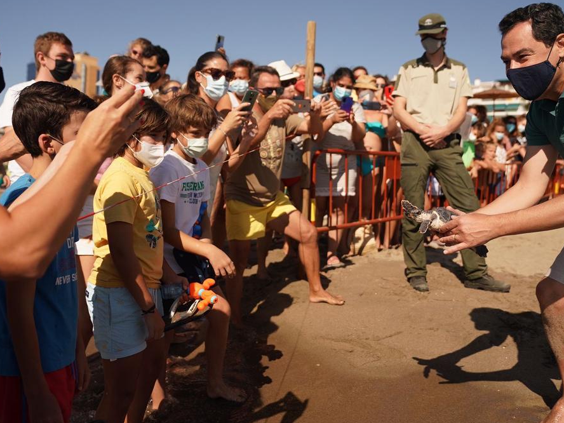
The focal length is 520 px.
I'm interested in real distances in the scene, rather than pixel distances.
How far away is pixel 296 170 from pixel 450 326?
2.49 m

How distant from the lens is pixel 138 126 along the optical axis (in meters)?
1.56

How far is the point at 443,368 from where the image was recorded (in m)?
3.87

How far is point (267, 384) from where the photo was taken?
147 inches

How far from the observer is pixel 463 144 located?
877 centimetres

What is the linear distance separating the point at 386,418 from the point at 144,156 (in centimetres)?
211

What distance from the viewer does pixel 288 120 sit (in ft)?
17.9

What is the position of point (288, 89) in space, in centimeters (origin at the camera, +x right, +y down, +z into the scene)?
(7, -132, 561)

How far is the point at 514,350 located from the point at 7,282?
374cm

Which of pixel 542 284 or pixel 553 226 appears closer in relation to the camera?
pixel 553 226

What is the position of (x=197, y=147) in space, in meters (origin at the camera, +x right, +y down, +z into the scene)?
(-0.55, -0.42, 3.40)

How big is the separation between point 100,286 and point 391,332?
2717mm

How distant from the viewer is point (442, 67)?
18.5 ft

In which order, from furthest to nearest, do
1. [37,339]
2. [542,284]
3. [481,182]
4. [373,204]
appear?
[481,182] > [373,204] > [542,284] > [37,339]

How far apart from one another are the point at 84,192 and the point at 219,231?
4363 millimetres

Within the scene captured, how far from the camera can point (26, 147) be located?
2.15 meters

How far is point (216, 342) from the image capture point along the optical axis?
11.5ft

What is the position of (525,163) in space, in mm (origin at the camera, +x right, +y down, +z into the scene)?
(1520, -300, 3228)

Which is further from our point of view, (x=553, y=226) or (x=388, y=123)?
(x=388, y=123)

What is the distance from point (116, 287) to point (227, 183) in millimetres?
2331

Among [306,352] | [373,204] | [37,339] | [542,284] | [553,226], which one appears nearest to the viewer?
[37,339]

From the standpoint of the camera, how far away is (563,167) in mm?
12831

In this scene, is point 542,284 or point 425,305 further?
point 425,305
